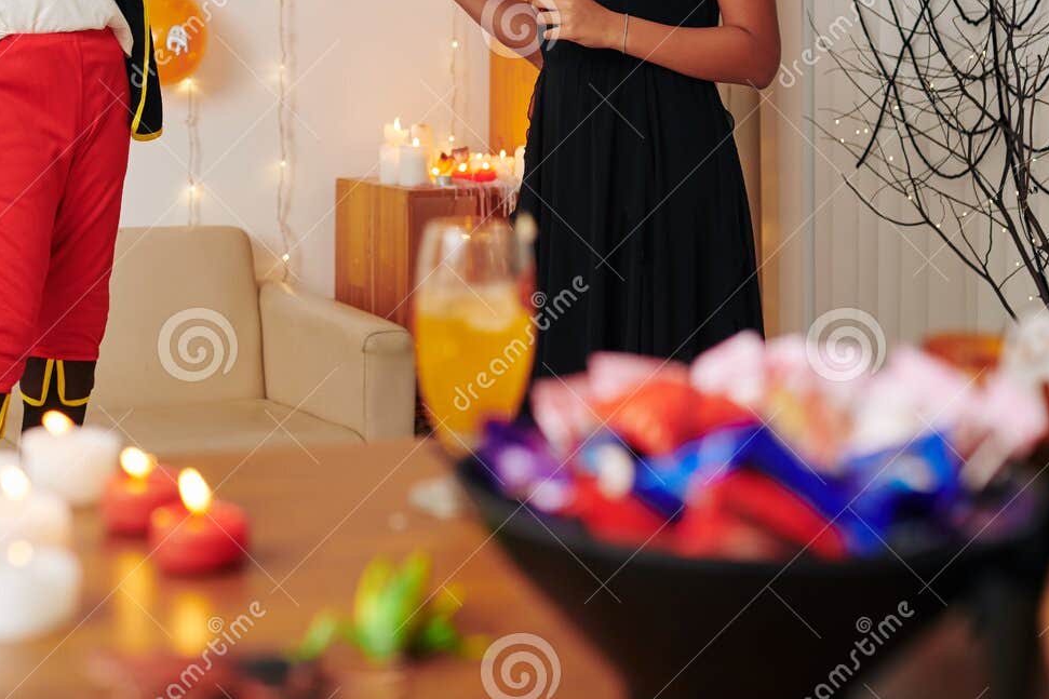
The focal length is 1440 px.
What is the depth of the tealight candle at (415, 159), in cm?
324.6
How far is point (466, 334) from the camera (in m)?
0.774
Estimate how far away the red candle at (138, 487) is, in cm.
82.6
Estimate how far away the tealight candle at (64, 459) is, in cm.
87.7
